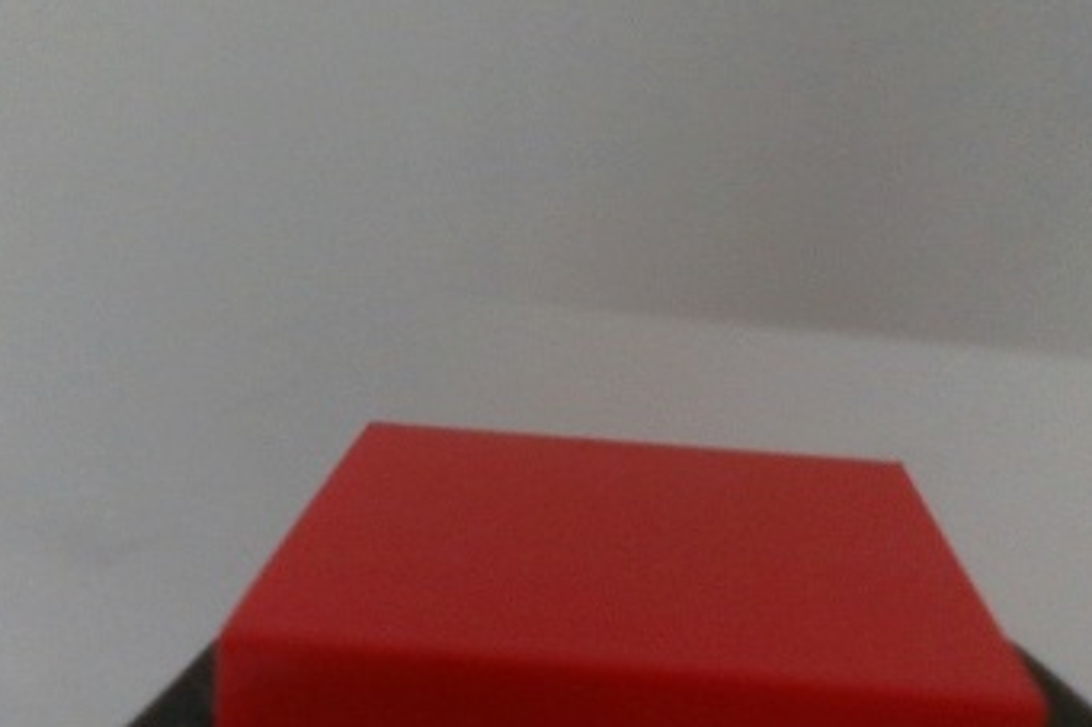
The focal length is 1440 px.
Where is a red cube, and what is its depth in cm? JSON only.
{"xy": [629, 696], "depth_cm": 8.9}
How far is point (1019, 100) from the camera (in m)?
0.175
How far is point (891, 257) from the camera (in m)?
0.180
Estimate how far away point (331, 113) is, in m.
0.183
